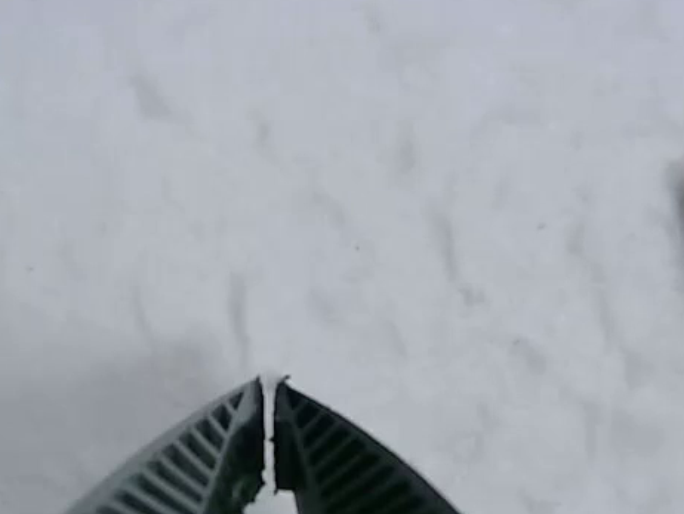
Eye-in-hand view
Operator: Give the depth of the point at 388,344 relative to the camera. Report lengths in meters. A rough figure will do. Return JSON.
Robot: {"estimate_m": 0.14}
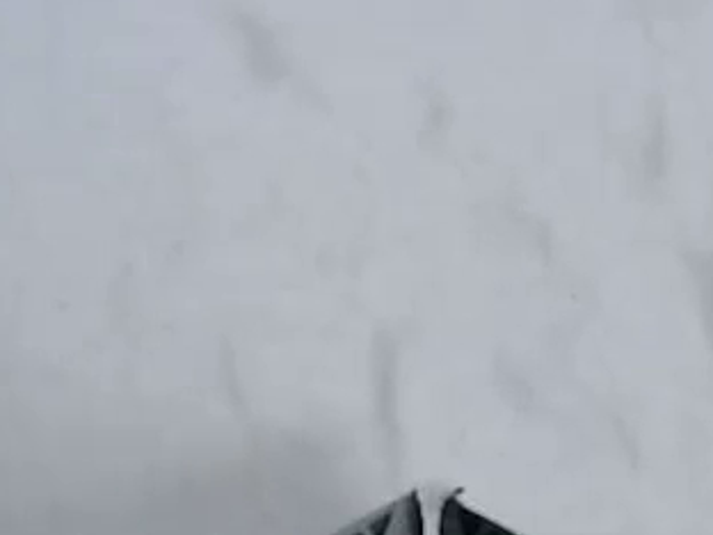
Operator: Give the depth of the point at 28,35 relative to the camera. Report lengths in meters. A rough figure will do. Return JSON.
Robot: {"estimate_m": 0.14}
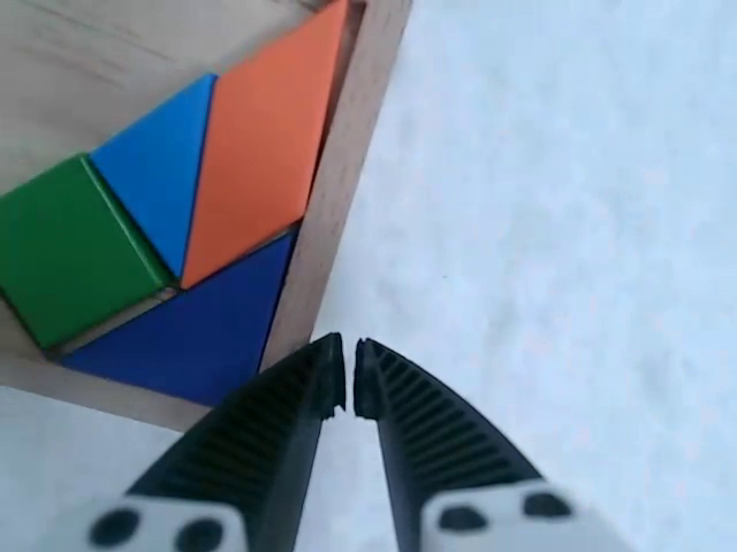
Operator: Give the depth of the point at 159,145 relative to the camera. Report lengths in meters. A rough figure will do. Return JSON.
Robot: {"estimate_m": 0.12}
